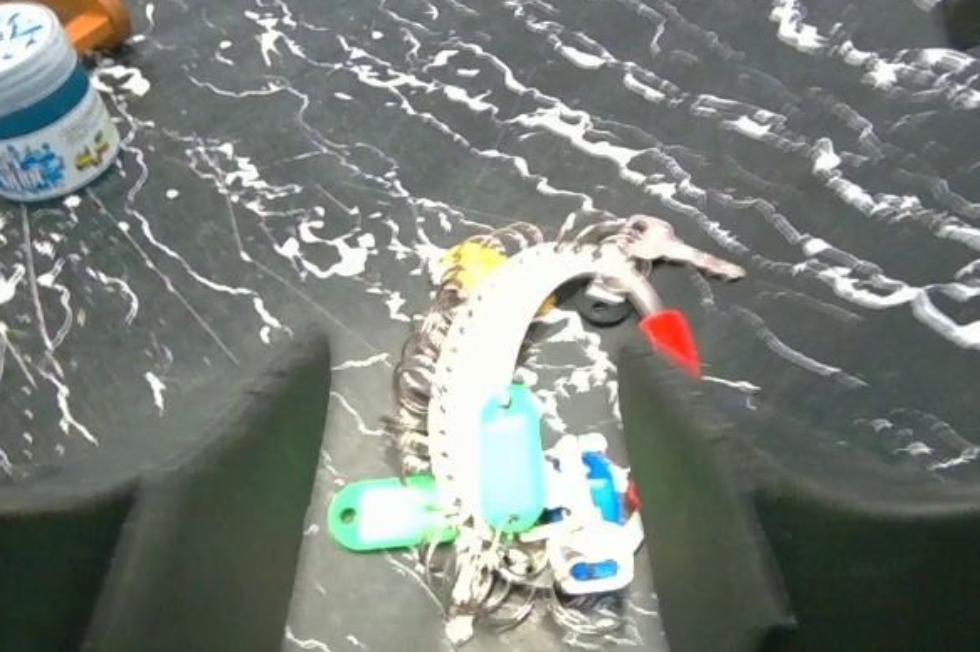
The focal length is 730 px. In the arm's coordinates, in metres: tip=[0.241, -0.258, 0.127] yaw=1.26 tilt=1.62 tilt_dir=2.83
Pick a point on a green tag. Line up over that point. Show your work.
Green tag: at (384, 516)
Spot straight below the gripper: (485, 537)
Offset right in the image ≈ -0.033 m
Offset up in the image ≈ 0.009 m
Image right, in the arm's axes = (cos(yaw), sin(yaw)) = (cos(1.26), sin(1.26)) = (0.306, 0.952)
Image up, in the arm's axes = (-sin(yaw), cos(yaw)) = (-0.952, 0.306)
Move = offset right × image right + offset up × image up = -0.033 × (0.306, 0.952) + 0.009 × (-0.952, 0.306) = (-0.019, -0.029) m
Target = tip + move = (0.241, -0.258) + (-0.019, -0.029) = (0.222, -0.287) m
Length of the move = √((-0.019)² + (-0.029)²) = 0.035 m
Lined up before the move (within 0.02 m)? 0.035 ≥ 0.02, so no
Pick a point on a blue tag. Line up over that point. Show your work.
Blue tag: at (513, 454)
Spot straight below the gripper: (485, 537)
Offset right in the image ≈ 0.010 m
Offset up in the image ≈ 0.025 m
Image right, in the arm's axes = (cos(yaw), sin(yaw)) = (cos(1.26), sin(1.26)) = (0.306, 0.952)
Image up, in the arm's axes = (-sin(yaw), cos(yaw)) = (-0.952, 0.306)
Move = offset right × image right + offset up × image up = 0.010 × (0.306, 0.952) + 0.025 × (-0.952, 0.306) = (-0.021, 0.017) m
Target = tip + move = (0.241, -0.258) + (-0.021, 0.017) = (0.220, -0.241) m
Length of the move = √((-0.021)² + 0.017²) = 0.027 m
Lined up before the move (within 0.02 m)? 0.027 ≥ 0.02, so no
